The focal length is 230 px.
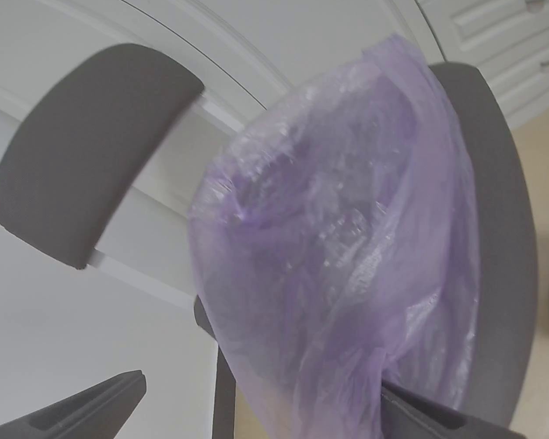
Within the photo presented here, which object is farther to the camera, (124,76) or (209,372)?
(209,372)

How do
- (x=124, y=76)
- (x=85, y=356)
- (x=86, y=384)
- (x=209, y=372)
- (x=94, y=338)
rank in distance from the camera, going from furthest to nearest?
(x=209, y=372)
(x=94, y=338)
(x=85, y=356)
(x=86, y=384)
(x=124, y=76)

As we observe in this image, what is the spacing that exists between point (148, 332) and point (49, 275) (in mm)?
342

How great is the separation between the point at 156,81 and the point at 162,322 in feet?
2.188

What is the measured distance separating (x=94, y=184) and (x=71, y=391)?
1.674 feet

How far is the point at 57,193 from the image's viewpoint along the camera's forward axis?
0.222 metres

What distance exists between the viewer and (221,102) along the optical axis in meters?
0.467

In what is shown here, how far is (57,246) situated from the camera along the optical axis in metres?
0.215

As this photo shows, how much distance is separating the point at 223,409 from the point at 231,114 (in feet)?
2.897

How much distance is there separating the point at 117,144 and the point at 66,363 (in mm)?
537

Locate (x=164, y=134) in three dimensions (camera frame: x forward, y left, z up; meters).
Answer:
(0.344, 0.175, 0.146)

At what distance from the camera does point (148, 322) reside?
23.31 inches

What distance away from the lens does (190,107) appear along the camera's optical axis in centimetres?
41.2

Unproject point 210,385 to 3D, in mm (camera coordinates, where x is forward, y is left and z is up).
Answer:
(616, 209, -561)

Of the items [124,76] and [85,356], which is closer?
[124,76]

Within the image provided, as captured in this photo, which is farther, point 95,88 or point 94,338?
point 94,338

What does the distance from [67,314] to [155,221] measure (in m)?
0.418

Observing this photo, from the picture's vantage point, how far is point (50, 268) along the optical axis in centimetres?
43.1

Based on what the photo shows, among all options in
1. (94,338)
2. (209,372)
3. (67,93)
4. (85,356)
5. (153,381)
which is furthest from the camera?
(209,372)

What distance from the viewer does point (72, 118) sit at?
0.810ft

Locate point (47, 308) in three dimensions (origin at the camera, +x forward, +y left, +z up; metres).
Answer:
(0.376, 0.580, -0.203)

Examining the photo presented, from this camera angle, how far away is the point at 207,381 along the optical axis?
0.618m

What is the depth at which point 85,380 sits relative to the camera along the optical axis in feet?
1.150
